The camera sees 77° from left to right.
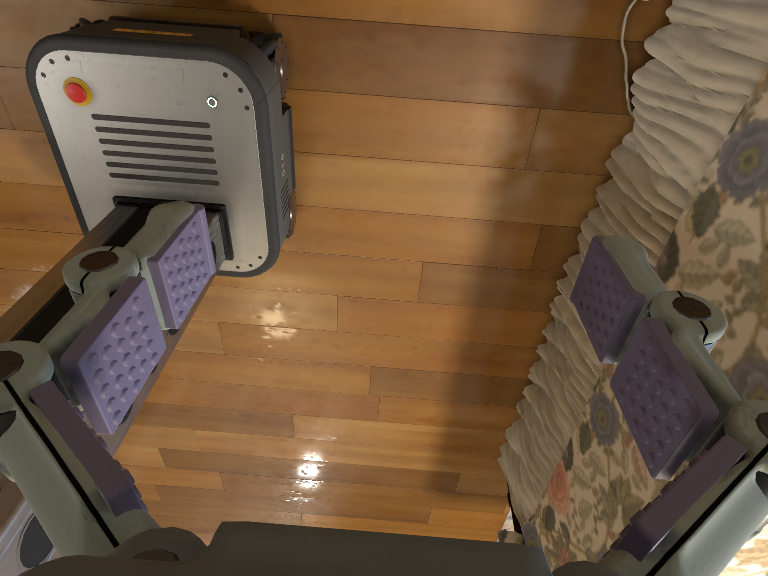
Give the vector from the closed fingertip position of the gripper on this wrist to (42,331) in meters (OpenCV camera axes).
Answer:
(-0.467, 0.070, 0.516)

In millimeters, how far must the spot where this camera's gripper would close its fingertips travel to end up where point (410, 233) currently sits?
1118

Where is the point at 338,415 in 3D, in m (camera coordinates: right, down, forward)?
(-0.162, 0.454, 1.722)

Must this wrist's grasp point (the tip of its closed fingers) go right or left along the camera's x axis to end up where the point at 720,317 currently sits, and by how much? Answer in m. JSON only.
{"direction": "right", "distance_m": 0.070}

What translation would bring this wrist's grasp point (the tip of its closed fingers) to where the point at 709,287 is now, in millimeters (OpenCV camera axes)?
(520, 10, 637)

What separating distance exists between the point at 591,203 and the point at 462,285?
38.6 centimetres

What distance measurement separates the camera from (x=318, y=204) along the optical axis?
121.1cm

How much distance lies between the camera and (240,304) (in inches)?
56.21

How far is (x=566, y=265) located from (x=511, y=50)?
1.796 ft

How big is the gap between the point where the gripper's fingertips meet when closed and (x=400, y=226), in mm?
1108

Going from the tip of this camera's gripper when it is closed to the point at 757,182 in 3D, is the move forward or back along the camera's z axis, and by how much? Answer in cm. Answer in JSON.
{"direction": "forward", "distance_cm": 54.8}

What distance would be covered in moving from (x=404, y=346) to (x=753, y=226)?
966 mm

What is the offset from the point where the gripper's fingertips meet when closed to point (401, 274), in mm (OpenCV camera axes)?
(45, -26, 1190)

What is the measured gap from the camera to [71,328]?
9.3 cm

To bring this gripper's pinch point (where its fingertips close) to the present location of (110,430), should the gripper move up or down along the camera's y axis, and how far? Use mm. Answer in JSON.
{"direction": "down", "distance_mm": 40}

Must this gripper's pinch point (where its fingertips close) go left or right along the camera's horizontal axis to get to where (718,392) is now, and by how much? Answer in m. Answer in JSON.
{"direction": "right", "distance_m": 0.060}

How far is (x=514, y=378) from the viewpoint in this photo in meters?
1.556

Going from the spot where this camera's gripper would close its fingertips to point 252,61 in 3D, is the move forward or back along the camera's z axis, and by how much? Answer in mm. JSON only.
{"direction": "forward", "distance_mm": 683}

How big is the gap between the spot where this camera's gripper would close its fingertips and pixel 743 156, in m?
0.797

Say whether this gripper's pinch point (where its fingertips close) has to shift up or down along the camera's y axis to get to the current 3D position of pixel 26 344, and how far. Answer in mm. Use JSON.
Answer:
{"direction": "down", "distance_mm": 21}
